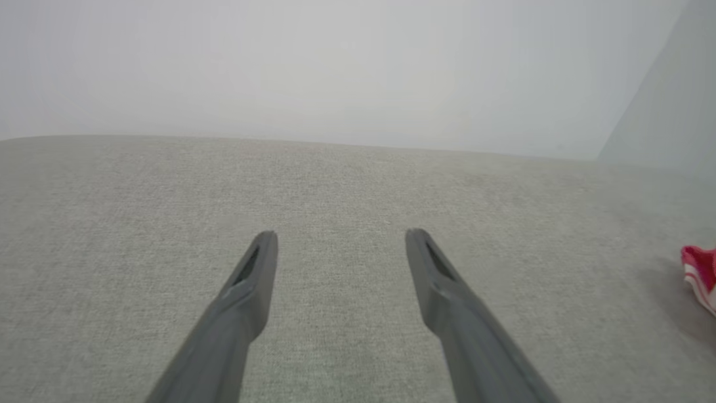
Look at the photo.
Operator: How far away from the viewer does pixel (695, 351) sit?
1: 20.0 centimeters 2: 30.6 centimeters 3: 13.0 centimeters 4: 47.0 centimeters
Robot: 1
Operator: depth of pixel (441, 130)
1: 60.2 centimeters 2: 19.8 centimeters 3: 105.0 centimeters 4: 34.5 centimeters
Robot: 1
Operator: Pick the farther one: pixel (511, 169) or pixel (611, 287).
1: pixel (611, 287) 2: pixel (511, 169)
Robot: 2
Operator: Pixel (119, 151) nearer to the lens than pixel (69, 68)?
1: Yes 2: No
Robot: 1
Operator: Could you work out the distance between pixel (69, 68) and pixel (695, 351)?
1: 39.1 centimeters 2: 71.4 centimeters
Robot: 2
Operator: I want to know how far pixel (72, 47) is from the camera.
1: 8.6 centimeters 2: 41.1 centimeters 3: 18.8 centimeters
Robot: 2
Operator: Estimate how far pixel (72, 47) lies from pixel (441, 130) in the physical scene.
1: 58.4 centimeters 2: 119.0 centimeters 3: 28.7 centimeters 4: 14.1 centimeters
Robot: 1
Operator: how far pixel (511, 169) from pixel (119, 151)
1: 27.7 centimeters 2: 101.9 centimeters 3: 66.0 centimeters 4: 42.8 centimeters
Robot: 4
